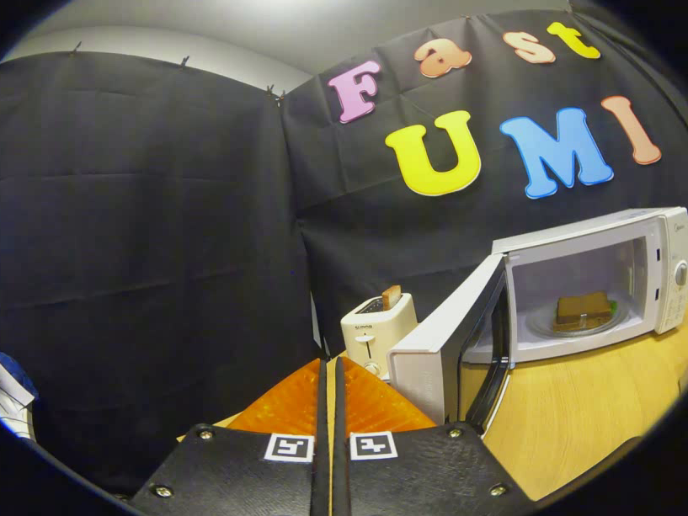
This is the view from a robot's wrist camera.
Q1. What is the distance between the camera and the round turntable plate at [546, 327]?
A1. That's 428 millimeters.

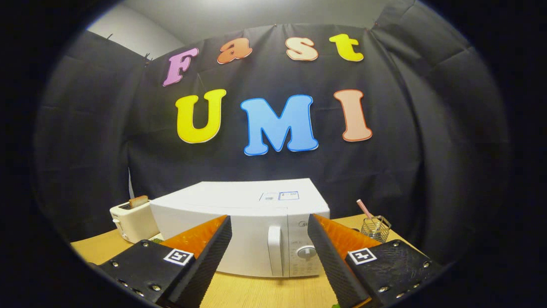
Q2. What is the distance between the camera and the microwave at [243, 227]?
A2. That's 274 millimeters.

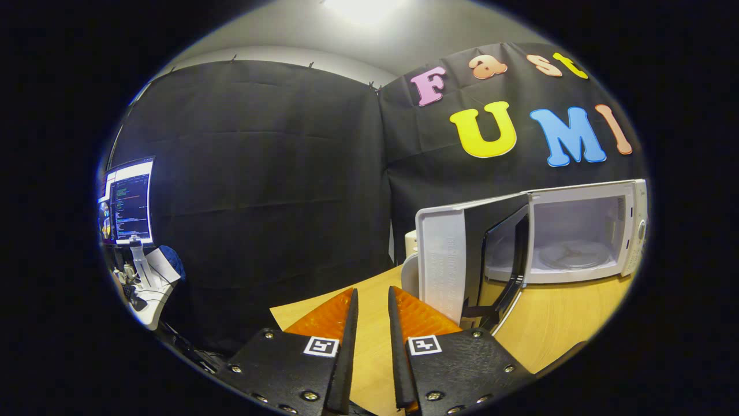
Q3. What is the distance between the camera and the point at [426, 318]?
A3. That's 90 millimeters.

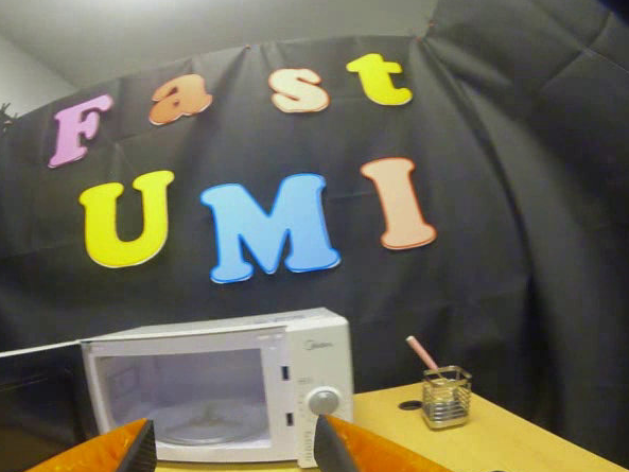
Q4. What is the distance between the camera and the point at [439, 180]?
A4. That's 951 millimeters.

